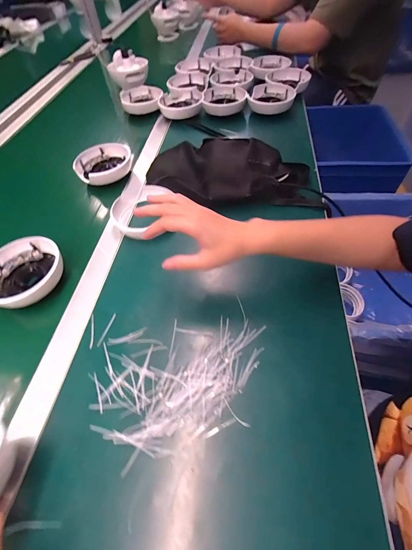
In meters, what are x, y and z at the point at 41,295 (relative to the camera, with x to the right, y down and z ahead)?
(-0.244, 0.030, 0.403)

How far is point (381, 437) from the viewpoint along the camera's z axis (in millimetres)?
346

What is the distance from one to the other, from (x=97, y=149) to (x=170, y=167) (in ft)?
0.64

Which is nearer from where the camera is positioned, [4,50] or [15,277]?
[15,277]

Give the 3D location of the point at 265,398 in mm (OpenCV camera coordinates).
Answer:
(66, 137, 302)

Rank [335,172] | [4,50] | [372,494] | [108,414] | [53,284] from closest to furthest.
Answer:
[372,494]
[108,414]
[53,284]
[335,172]
[4,50]

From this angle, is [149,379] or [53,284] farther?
[53,284]

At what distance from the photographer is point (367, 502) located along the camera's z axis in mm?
240

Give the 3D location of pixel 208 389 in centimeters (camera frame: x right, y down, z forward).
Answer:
(0.3, 13.1, 31.2)

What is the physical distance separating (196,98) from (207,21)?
661 mm

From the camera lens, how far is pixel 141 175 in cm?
60.1

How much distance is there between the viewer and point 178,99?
77.6 centimetres

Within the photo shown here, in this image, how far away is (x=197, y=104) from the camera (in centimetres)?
69.5

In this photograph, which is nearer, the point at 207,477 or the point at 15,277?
the point at 207,477

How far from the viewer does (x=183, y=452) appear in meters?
0.28

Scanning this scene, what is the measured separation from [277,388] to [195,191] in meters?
0.35

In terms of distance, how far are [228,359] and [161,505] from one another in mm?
152

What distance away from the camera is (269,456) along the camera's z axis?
0.892 ft

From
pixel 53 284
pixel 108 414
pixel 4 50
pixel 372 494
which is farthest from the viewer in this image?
pixel 4 50

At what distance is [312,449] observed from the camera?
0.885 feet

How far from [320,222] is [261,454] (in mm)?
267

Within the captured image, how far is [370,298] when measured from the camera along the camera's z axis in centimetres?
84.0

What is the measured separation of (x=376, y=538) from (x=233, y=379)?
17.2 centimetres
